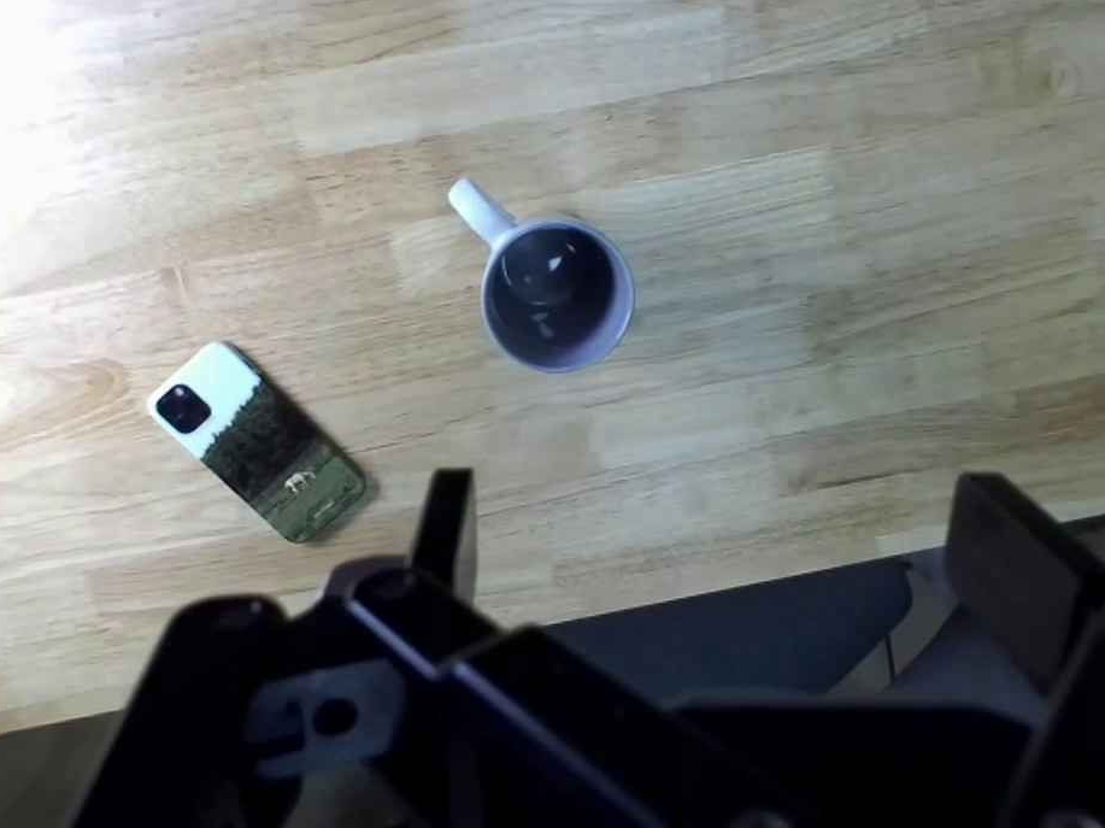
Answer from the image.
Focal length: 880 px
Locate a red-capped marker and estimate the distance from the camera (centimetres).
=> No red-capped marker in view, so I can't say.
For this image, determine the depth of the table located at 920,298. (in centimetres) Tell me briefly.
=> About 63.5cm from the camera.
Find the cup. Give the pixel, then the depth in centimetres.
=> 558,298, 59.7cm
